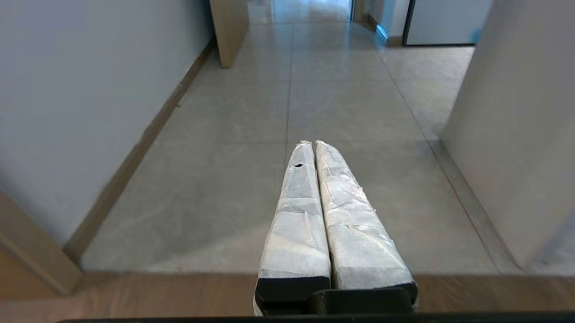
Work out how far the surface at (384, 60) is from the surface at (170, 199).
[a] 1.60 m
[b] 3.32 m
[c] 6.90 m
[d] 14.32 m
-> a
In three-dimensional space, how far apart are the surface at (208, 59) and the surface at (259, 34)?
[a] 0.91 m
[b] 0.62 m
[c] 0.42 m
[d] 1.33 m
-> b
Need to know the nearer one: the surface at (147, 87) or the surface at (384, 60).
[a] the surface at (384, 60)
[b] the surface at (147, 87)
-> b
The surface at (260, 34) is how far from the camera?
[a] 2.44 m
[b] 1.14 m
[c] 1.67 m
-> a
Estimate how far from the lens the surface at (259, 34) is.
[a] 6.57 m
[b] 4.00 m
[c] 2.44 m
-> c
What depth does the camera see the surface at (168, 120) at?
[a] 1.44 m
[b] 2.54 m
[c] 4.50 m
-> a
